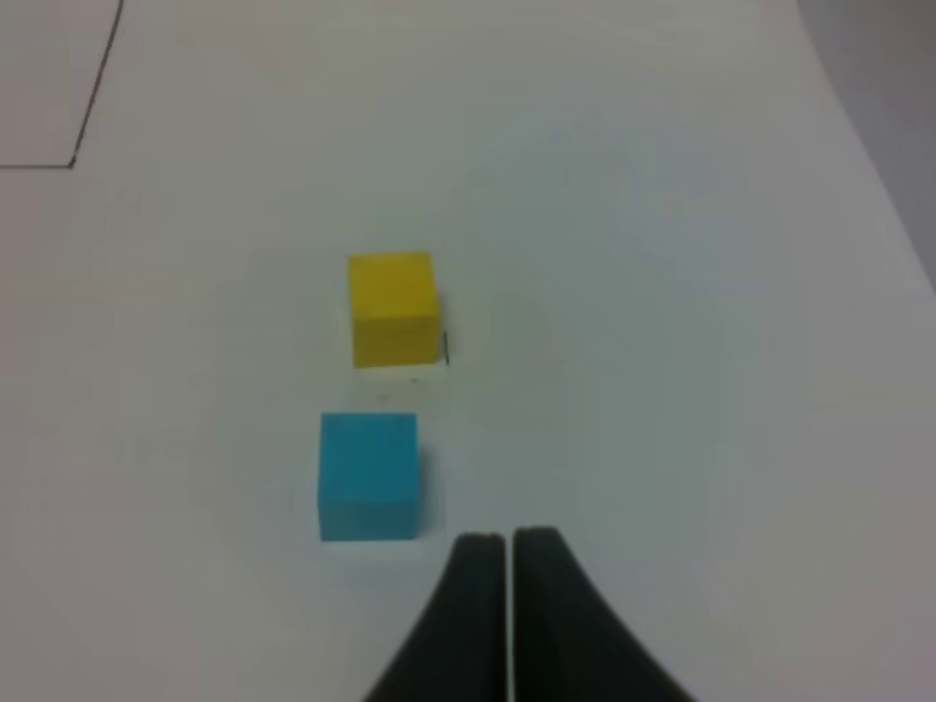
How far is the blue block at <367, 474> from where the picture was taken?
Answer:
0.351 m
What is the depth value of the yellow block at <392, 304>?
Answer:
0.401 m
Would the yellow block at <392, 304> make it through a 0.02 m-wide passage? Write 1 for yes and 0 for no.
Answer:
0
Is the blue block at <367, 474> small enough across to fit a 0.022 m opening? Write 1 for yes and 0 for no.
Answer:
0
